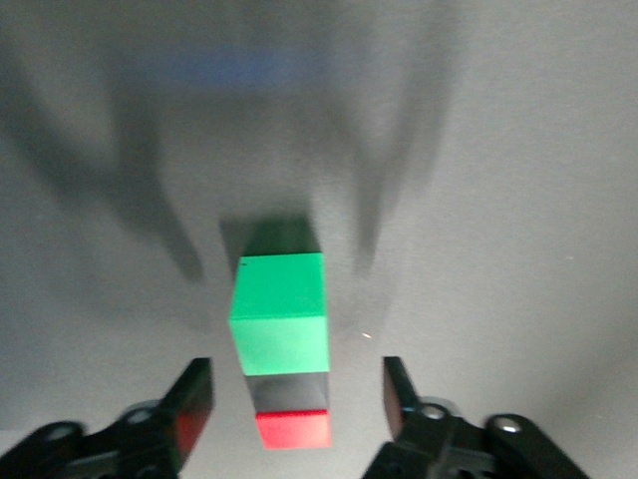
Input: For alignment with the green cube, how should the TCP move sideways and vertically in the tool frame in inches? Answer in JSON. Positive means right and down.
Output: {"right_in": -0.2, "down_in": -1.6}
